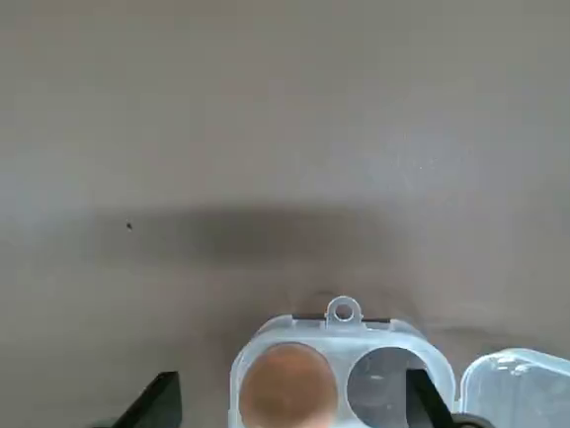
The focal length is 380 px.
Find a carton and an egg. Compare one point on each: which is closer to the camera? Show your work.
Carton: at (342, 381), depth ≈ 17.9 cm
Egg: at (287, 395), depth ≈ 15.8 cm
Compare the depths: 15.8 < 17.9
Answer: egg
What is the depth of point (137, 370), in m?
0.209
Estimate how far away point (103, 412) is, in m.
0.211
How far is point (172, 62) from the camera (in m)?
0.196
